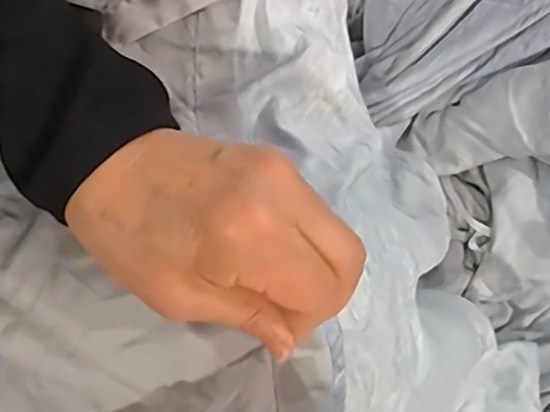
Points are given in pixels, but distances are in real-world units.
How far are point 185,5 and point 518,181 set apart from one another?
1.501 feet

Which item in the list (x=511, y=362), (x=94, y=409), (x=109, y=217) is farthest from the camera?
(x=511, y=362)

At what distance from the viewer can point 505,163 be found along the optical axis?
67.6 cm

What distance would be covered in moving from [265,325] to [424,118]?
0.53 meters

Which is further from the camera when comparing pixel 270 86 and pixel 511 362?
pixel 511 362

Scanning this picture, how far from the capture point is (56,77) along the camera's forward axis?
0.708 feet

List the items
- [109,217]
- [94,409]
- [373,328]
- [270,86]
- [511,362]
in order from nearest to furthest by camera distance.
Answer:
[109,217]
[94,409]
[373,328]
[270,86]
[511,362]

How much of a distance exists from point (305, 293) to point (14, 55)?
0.14 m

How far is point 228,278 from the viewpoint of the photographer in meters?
0.21

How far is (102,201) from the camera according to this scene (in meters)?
0.21

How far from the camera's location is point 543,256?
651 mm

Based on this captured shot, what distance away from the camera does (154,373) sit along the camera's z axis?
0.868 ft

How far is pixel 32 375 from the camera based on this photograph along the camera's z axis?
255mm

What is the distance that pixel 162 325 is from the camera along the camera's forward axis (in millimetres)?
264

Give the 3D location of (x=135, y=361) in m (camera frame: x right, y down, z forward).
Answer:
(-0.062, 0.069, 0.264)

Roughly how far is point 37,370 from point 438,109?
0.57m

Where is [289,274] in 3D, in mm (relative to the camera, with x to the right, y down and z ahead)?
(5, 24, 214)

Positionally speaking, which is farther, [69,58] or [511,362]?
[511,362]

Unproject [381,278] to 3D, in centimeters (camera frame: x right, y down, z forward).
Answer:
(5.1, 3.5, 29.6)

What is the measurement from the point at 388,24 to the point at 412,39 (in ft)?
0.18

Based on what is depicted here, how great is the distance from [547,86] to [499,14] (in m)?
0.10

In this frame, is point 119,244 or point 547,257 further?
point 547,257

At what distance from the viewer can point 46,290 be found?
0.26 m
